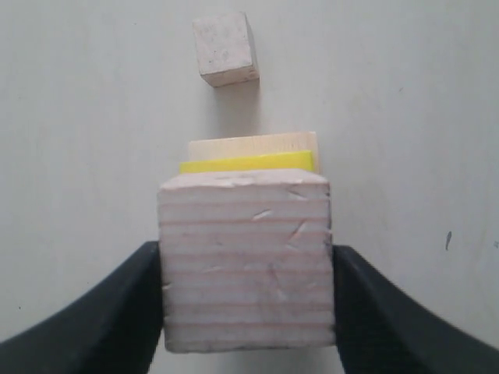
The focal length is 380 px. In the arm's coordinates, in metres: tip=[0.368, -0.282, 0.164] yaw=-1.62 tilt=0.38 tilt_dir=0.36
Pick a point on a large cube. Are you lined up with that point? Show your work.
Large cube: pixel (245, 235)
Spot straight below the gripper: (253, 271)
Gap right in the picture ≈ -0.001 m
Gap up in the picture ≈ 0.013 m
Picture right, in the arm's axes = (cos(yaw), sin(yaw)) = (cos(-1.62), sin(-1.62)) = (-0.049, -0.999)
Picture up, in the arm's axes = (-sin(yaw), cos(yaw)) = (0.999, -0.049)
Move = gap right * picture right + gap up * picture up = -0.001 * (-0.049, -0.999) + 0.013 * (0.999, -0.049) = (0.013, 0.000) m
Goal = tip + move = (0.368, -0.282) + (0.013, 0.000) = (0.381, -0.282) m
Length of the move = sqrt(0.013^2 + 0.000^2) = 0.013 m
Lined up (within 0.02 m)? 0.013 < 0.02, so yes
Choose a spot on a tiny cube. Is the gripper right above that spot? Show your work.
Tiny cube: pixel (224, 40)
Spot straight below the gripper: (253, 271)
Gap right in the picture ≈ -0.042 m
Gap up in the picture ≈ 0.121 m
Picture right, in the arm's axes = (cos(yaw), sin(yaw)) = (cos(-1.62), sin(-1.62)) = (-0.049, -0.999)
Picture up, in the arm's axes = (-sin(yaw), cos(yaw)) = (0.999, -0.049)
Move = gap right * picture right + gap up * picture up = -0.042 * (-0.049, -0.999) + 0.121 * (0.999, -0.049) = (0.123, 0.036) m
Goal = tip + move = (0.368, -0.282) + (0.123, 0.036) = (0.491, -0.246) m
Length of the move = sqrt(0.123^2 + 0.036^2) = 0.128 m
Lined up (within 0.02 m)? 0.128 >= 0.02, so no
